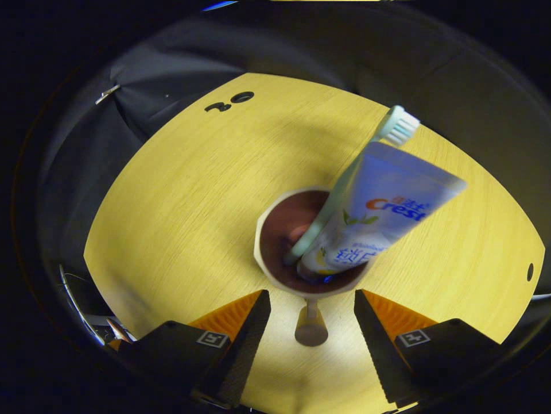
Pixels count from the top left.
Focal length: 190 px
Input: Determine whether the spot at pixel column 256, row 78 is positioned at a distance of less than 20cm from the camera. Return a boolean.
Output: False
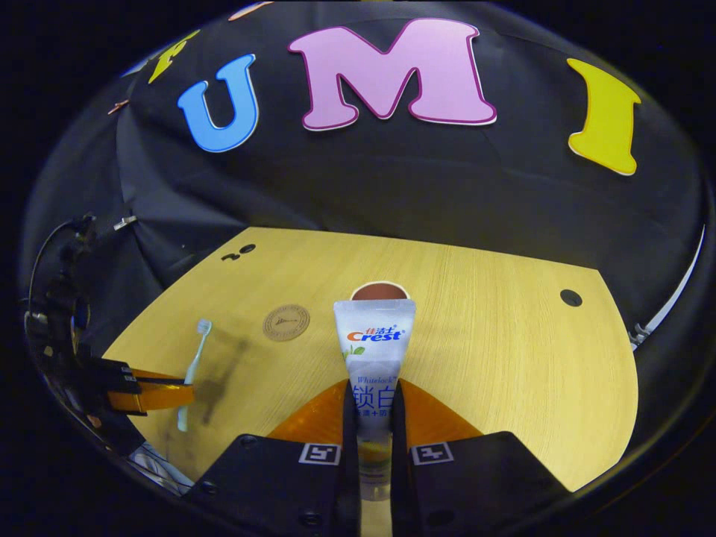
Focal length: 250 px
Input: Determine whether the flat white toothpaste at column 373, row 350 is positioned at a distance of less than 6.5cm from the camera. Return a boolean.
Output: False
